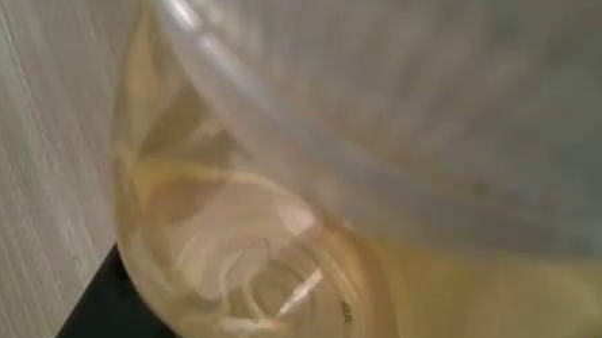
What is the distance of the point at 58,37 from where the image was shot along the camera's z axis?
0.37 metres

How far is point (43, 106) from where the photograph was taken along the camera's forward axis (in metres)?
0.35

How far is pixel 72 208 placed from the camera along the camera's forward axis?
34.8cm

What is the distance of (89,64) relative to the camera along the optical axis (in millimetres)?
386

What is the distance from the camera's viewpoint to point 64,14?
381mm

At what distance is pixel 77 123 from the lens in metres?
0.37

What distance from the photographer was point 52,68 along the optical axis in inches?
14.28

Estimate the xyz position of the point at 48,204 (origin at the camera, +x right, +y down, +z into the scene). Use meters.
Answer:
(-0.200, 0.028, 0.337)

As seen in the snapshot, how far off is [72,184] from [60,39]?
130 mm

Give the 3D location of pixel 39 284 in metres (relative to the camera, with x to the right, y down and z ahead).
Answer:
(-0.198, 0.088, 0.322)

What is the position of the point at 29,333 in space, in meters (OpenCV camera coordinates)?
(-0.199, 0.120, 0.311)

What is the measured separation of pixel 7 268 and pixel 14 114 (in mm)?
119

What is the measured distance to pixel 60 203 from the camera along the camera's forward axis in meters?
0.34

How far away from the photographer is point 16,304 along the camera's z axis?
1.018ft

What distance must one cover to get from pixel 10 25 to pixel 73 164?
0.415 feet
